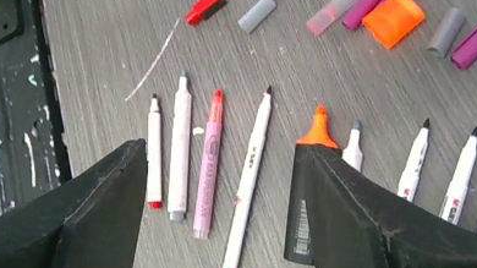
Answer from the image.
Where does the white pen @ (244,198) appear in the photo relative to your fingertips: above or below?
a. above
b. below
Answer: b
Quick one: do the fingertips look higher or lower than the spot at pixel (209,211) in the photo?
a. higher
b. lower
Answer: a
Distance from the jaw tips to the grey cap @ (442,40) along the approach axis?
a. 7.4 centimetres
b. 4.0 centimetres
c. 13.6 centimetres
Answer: c
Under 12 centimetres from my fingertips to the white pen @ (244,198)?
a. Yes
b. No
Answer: b
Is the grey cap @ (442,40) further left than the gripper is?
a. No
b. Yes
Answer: a
